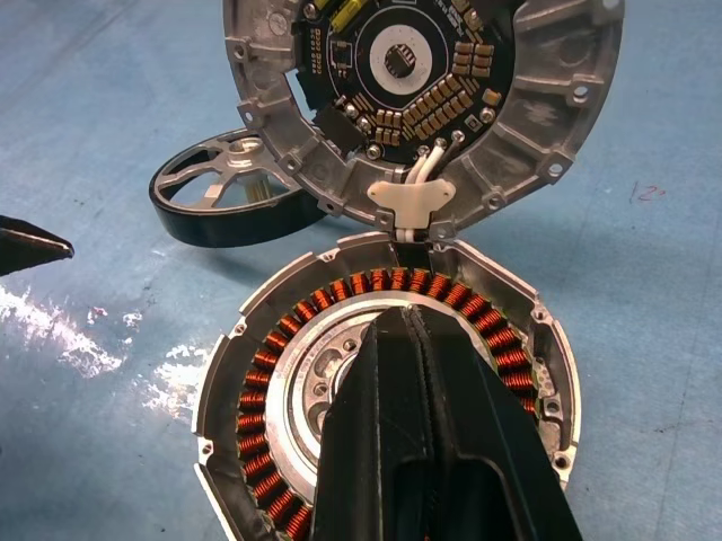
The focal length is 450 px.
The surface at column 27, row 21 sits 51cm from the camera.
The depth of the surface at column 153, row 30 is 38cm.
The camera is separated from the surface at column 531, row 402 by 10cm.
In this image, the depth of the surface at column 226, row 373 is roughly 13cm.
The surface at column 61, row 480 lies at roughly 16cm from the camera.
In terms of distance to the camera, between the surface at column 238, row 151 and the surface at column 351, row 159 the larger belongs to the surface at column 238, row 151.
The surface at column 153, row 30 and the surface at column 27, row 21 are 25cm apart.
